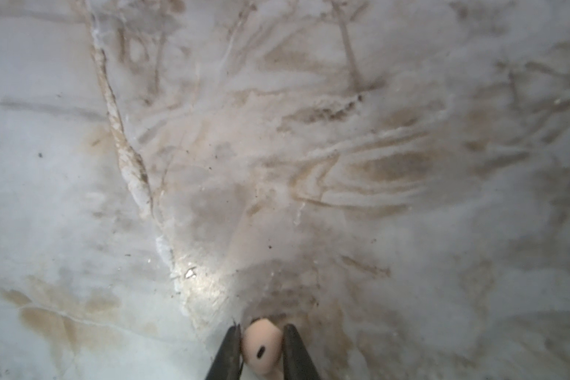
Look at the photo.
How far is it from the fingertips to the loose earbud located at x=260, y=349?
4 millimetres
